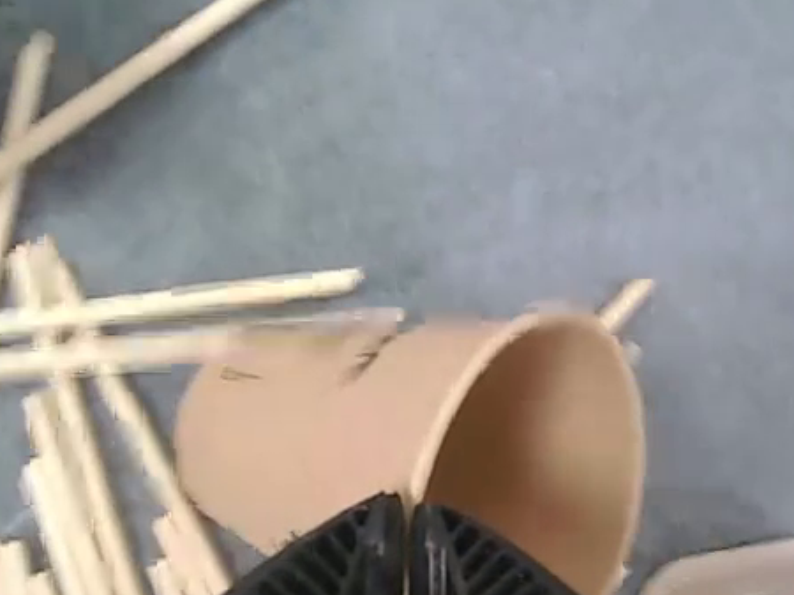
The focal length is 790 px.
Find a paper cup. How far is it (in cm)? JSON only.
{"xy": [263, 426], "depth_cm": 18.6}
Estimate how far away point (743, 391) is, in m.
0.258
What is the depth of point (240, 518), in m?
0.194
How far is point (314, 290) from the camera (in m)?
0.226
